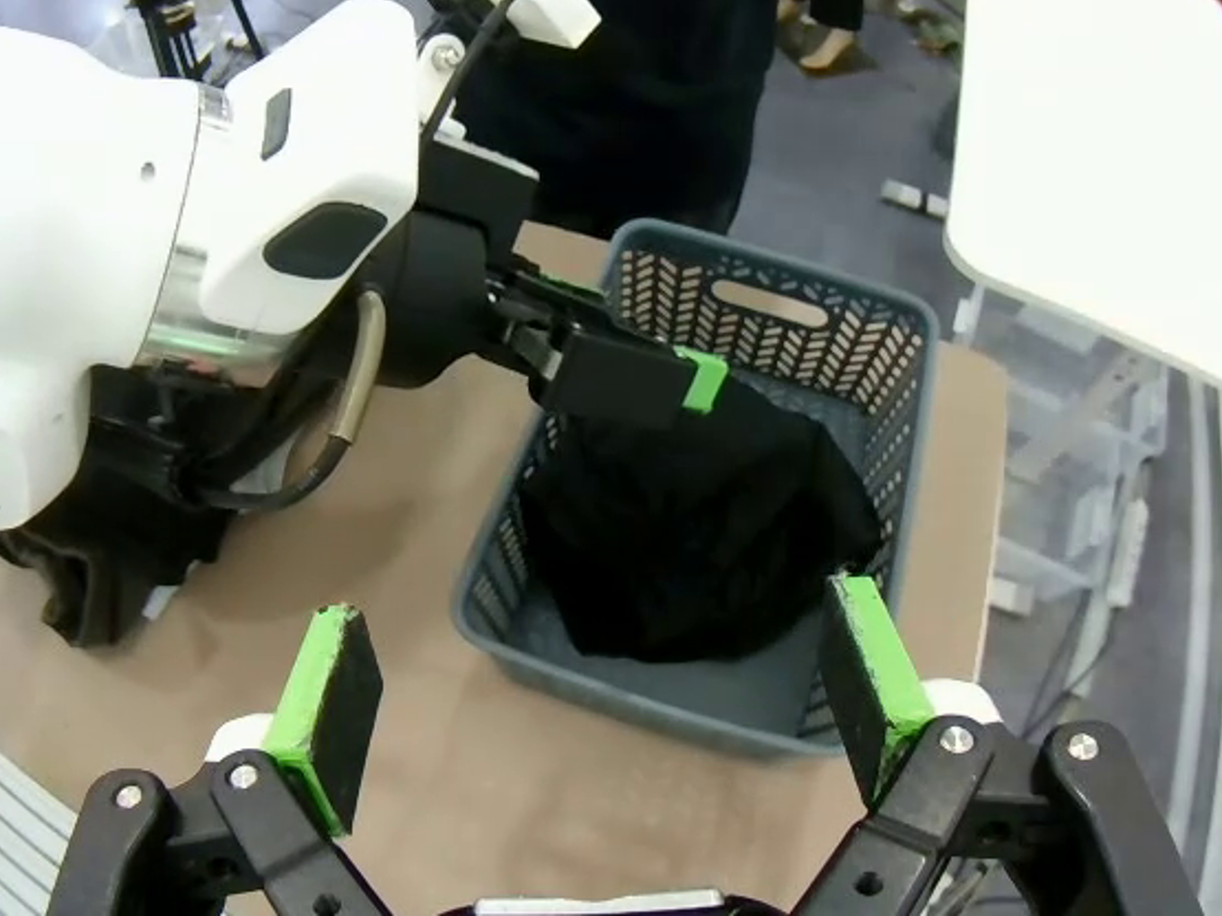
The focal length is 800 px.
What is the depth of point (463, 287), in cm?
25.0
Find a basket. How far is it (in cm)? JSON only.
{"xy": [837, 349], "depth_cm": 56.8}
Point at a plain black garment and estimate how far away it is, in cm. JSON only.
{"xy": [685, 542], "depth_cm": 43.6}
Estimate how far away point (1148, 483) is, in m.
1.613
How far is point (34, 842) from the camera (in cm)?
39.2
